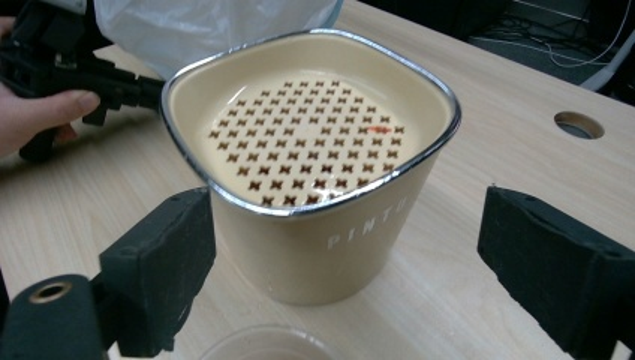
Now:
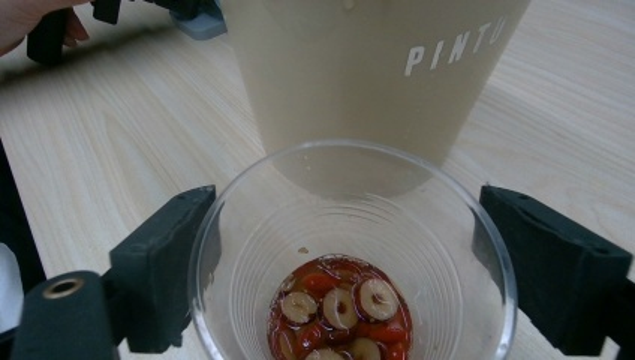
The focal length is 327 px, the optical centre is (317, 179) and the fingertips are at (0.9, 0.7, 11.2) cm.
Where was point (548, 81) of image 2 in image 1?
[477, 180]
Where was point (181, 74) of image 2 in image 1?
[161, 170]
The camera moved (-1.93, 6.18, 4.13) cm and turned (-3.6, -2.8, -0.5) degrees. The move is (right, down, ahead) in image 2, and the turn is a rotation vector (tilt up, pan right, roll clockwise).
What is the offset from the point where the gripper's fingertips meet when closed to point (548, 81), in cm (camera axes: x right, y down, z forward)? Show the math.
Same point in image 1: (477, 180)
Lens distortion: small
Without the rotation = (477, 180) rotated by (3.6, 2.8, 0.5) degrees = (498, 161)
Shift in y = 161 - 81 = 80 px
Pixels from centre = 161 - 179 = -18 px
Depth = (focal length * move down - pixels from centre * move ahead) / shift = (327 * 6.18 - (-18) * 4.13) / 80 = (2020.86 - (-74.34)) / 80 = 2095.2 / 80 = 26.2 cm
Right of the camera: about 18.8 cm
Down from the camera: about -7.9 cm
Offset = (right, down, depth) - fingertips = (18.8, -7.9, 26.2) - (0.9, 0.7, 11.2) = (17.9, -8.6, 15.0) cm
Would closing now pinch that exact spot? no
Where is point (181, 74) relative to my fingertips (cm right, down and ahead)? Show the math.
Same point in image 1: (161, 170)
Lens distortion: small
Without the rotation = (161, 170) rotated by (3.6, 2.8, 0.5) degrees = (180, 149)
Shift in y = 149 - 74 = 75 px
Pixels from centre = 149 - 179 = -30 px
Depth = (focal length * move down - pixels from centre * move ahead) / shift = (327 * 6.18 - (-30) * 4.13) / 75 = (2020.86 - (-123.9)) / 75 = 2144.76 / 75 = 28.6 cm
Right of the camera: about -11.9 cm
Down from the camera: about -9.3 cm
Offset = (right, down, depth) - fingertips = (-11.9, -9.3, 28.6) - (0.9, 0.7, 11.2) = (-12.8, -10.0, 17.4) cm
Would closing now pinch that exact spot? no
